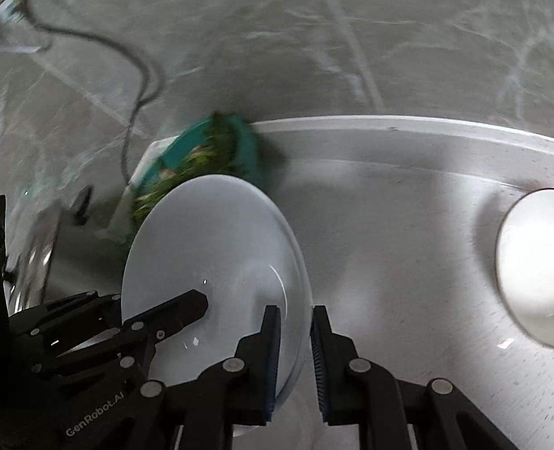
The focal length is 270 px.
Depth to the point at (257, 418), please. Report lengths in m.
0.059 m.
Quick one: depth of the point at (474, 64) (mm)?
124 mm.
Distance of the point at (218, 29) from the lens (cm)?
18.5 cm.
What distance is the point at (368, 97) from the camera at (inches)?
8.4 in.
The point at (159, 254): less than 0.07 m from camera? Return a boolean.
False
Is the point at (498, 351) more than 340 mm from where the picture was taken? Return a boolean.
False
